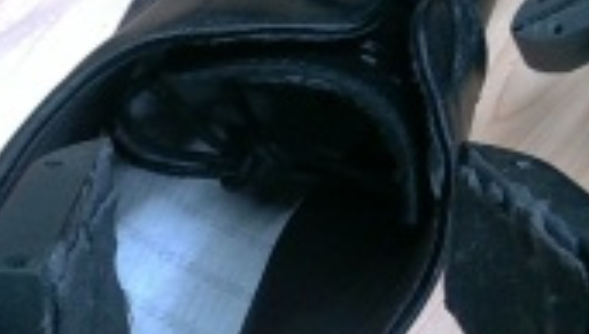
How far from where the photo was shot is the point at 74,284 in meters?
0.08

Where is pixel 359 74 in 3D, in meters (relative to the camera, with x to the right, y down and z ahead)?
(0.014, -0.020, 0.168)

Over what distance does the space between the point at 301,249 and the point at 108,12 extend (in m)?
0.10

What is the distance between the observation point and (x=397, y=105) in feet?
0.55

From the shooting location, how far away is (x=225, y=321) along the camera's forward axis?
220 mm

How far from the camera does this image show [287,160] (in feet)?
0.69

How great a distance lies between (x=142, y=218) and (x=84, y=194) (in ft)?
0.44

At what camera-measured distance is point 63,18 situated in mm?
236

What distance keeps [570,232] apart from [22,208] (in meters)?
0.06

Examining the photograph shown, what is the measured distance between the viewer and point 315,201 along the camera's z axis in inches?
8.92

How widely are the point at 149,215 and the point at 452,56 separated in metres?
0.10

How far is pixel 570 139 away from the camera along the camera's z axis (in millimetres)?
297

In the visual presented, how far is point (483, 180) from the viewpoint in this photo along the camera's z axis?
0.327 ft

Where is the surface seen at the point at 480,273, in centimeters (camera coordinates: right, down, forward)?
(2.4, 1.4, 10.1)

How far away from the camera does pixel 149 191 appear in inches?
8.86

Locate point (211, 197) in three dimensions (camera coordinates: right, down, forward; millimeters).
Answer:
(-26, 10, 232)
